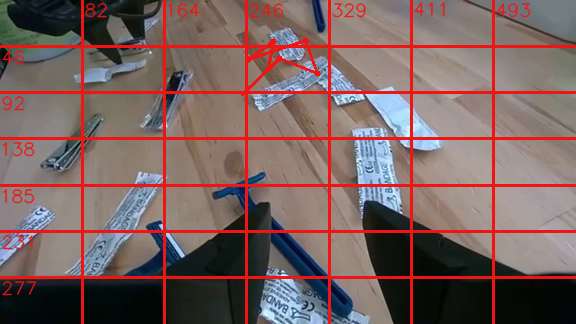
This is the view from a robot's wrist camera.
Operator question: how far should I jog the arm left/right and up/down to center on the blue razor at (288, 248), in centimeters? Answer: left by 1.4 and down by 5.9
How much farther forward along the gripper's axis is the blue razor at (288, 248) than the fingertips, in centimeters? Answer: 5.7
